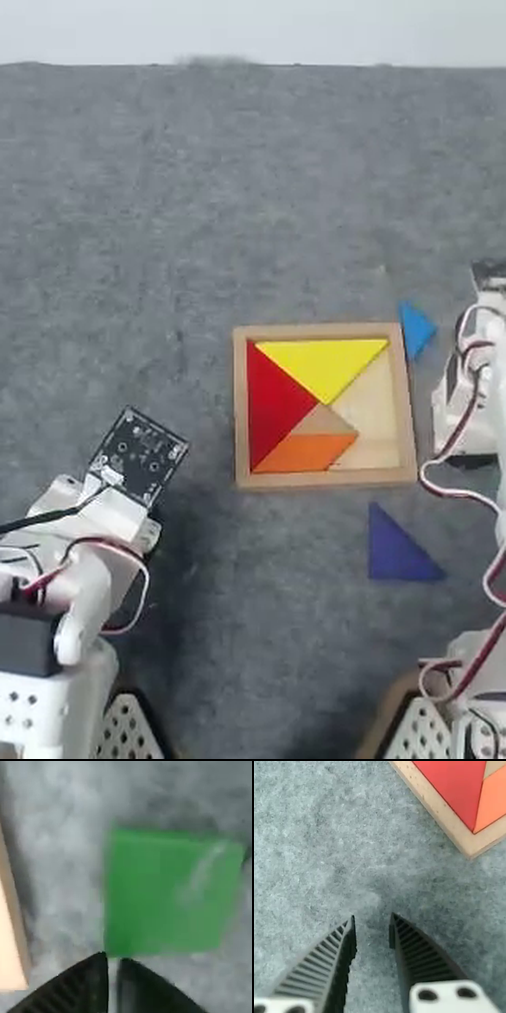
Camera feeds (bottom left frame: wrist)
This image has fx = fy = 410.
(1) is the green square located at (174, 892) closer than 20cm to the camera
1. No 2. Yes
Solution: 2. Yes
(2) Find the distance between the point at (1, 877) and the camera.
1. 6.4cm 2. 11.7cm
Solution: 2. 11.7cm
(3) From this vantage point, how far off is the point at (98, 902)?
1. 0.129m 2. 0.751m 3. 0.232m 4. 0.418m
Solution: 1. 0.129m
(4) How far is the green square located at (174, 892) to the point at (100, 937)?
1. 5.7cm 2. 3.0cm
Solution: 2. 3.0cm
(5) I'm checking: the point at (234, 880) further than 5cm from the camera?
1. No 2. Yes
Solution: 2. Yes
